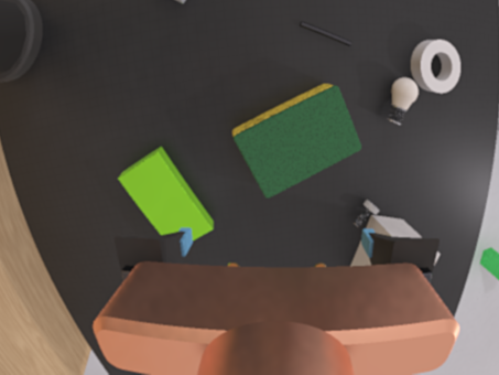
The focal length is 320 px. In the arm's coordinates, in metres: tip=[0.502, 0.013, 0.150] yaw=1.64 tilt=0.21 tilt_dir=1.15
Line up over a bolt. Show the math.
Bolt: pixel (366, 212)
Spot straight below the gripper: (251, 165)
Error right in the picture ≈ 0.130 m
Error up in the picture ≈ -0.068 m
Picture right, in the arm's axes = (cos(yaw), sin(yaw)) = (cos(1.64), sin(1.64)) = (-0.069, 0.998)
Picture up, in the arm's axes = (-sin(yaw), cos(yaw)) = (-0.998, -0.069)
Move = error right · picture right + error up · picture up = 0.130 · (-0.069, 0.998) + (-0.068) · (-0.998, -0.069) = (0.059, 0.134) m
Goal = tip + move = (0.502, 0.013) + (0.059, 0.134) = (0.561, 0.147) m
Distance to move = √(0.059² + 0.134²) = 0.146 m
Lined up before moving (within 0.02 m)? 0.146 ≥ 0.02, so no
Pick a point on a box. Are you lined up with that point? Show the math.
Box: pixel (165, 195)
Spot straight below the gripper: (251, 165)
Error right in the picture ≈ -0.082 m
Error up in the picture ≈ -0.028 m
Picture right, in the arm's axes = (cos(yaw), sin(yaw)) = (cos(1.64), sin(1.64)) = (-0.069, 0.998)
Picture up, in the arm's axes = (-sin(yaw), cos(yaw)) = (-0.998, -0.069)
Move = error right · picture right + error up · picture up = -0.082 · (-0.069, 0.998) + (-0.028) · (-0.998, -0.069) = (0.034, -0.080) m
Goal = tip + move = (0.502, 0.013) + (0.034, -0.080) = (0.536, -0.067) m
Distance to move = √(0.034² + (-0.080)²) = 0.087 m
Lined up (within 0.02 m)? 0.087 ≥ 0.02, so no
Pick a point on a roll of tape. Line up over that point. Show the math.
Roll of tape: pixel (447, 65)
Spot straight below the gripper: (251, 165)
Error right in the picture ≈ 0.222 m
Error up in the picture ≈ 0.101 m
Picture right, in the arm's axes = (cos(yaw), sin(yaw)) = (cos(1.64), sin(1.64)) = (-0.069, 0.998)
Picture up, in the arm's axes = (-sin(yaw), cos(yaw)) = (-0.998, -0.069)
Move = error right · picture right + error up · picture up = 0.222 · (-0.069, 0.998) + 0.101 · (-0.998, -0.069) = (-0.116, 0.215) m
Goal = tip + move = (0.502, 0.013) + (-0.116, 0.215) = (0.386, 0.228) m
Distance to move = √((-0.116)² + 0.215²) = 0.244 m
Lined up before moving (within 0.02 m)? 0.244 ≥ 0.02, so no
